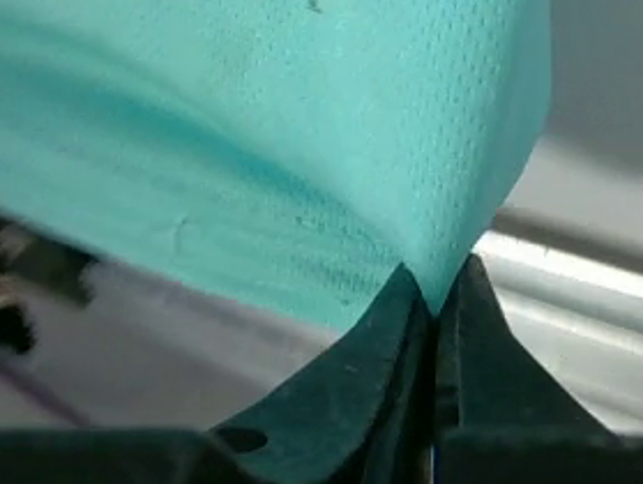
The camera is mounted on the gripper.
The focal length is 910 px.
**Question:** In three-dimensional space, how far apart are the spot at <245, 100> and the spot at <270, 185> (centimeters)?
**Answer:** 1.5 cm or so.

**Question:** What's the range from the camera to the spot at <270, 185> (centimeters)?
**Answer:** Depth: 16.3 cm.

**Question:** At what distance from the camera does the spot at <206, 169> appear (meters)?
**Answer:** Roughly 0.168 m.

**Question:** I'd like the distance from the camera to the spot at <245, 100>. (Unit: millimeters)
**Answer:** Roughly 160 mm.

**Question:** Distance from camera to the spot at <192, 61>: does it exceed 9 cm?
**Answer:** yes

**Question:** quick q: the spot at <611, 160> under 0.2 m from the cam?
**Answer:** yes

